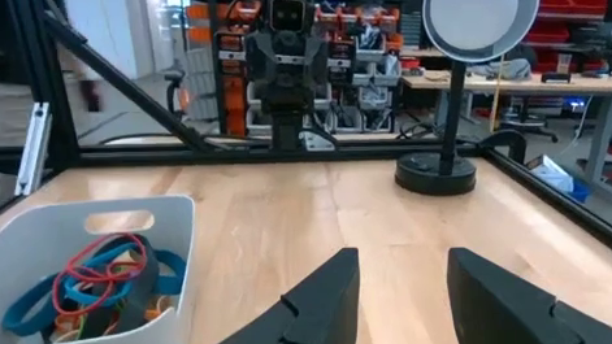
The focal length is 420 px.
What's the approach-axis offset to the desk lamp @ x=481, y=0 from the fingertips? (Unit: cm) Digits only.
40.4
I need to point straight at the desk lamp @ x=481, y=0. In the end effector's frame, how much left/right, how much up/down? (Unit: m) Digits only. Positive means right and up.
+0.119, +0.089
